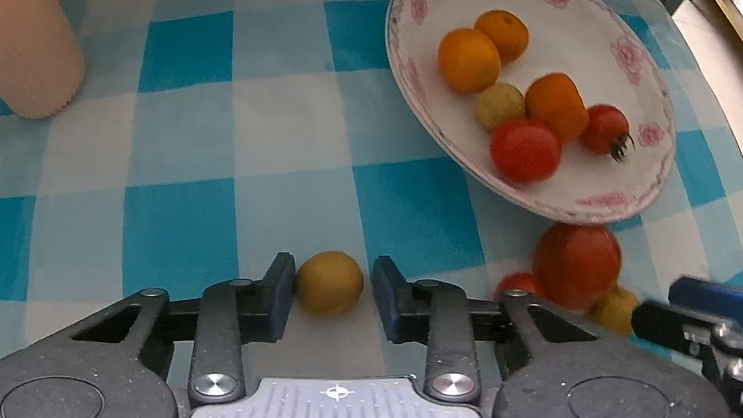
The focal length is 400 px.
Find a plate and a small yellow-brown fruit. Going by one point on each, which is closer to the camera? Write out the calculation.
Plate: pixel (554, 23), depth ≈ 23.1 cm
Small yellow-brown fruit: pixel (330, 282), depth ≈ 14.2 cm
Comparison: 14.2 < 23.1
Closer to the camera: small yellow-brown fruit
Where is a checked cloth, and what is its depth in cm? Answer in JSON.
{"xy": [187, 142], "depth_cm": 19.3}
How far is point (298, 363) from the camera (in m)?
0.154
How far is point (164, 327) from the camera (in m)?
0.090
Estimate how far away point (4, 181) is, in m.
0.171
